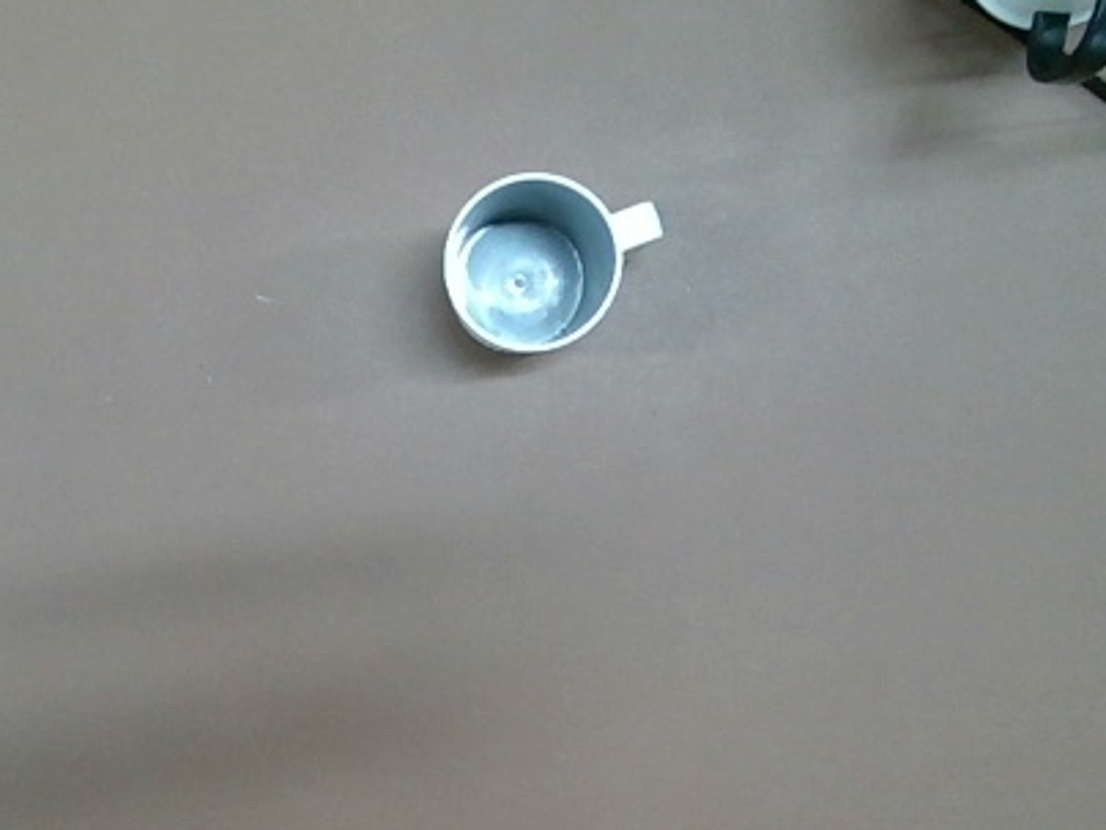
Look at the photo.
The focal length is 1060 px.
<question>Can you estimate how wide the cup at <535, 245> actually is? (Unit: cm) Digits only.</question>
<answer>8.8</answer>
